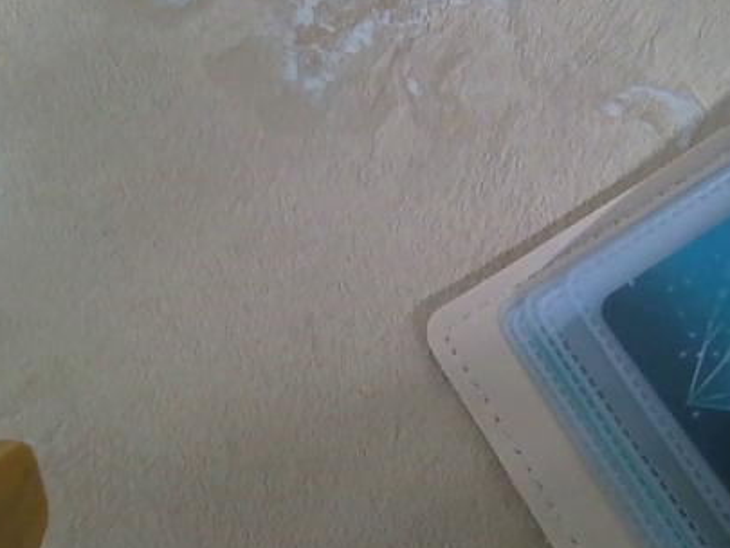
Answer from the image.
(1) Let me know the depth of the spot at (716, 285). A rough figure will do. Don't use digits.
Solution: ten centimetres
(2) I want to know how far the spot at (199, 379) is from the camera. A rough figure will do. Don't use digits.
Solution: thirteen centimetres
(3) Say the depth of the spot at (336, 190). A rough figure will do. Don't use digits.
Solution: twelve centimetres
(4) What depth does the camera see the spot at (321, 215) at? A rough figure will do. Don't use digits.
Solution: twelve centimetres
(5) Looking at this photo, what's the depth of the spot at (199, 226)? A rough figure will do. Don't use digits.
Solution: thirteen centimetres
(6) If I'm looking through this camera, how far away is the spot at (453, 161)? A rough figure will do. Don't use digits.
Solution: twelve centimetres
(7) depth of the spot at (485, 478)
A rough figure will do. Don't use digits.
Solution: twelve centimetres
